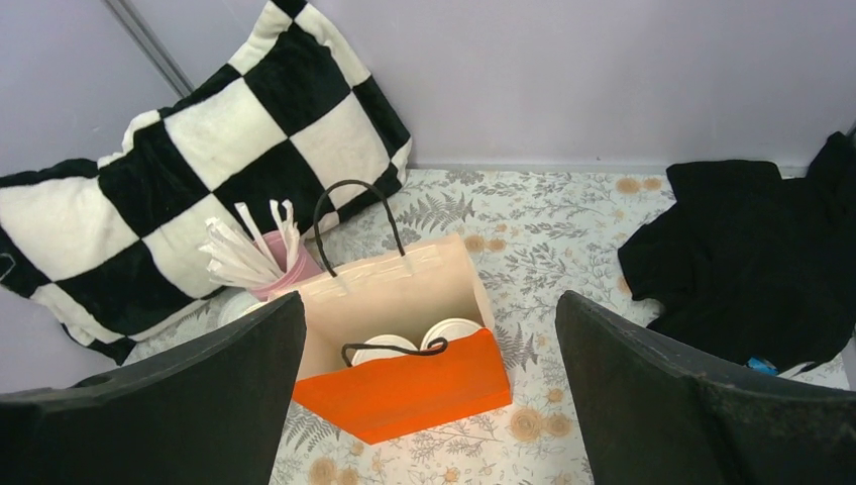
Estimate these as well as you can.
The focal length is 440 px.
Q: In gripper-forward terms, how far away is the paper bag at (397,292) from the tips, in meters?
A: 0.210
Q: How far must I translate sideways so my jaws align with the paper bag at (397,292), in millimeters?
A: left by 41
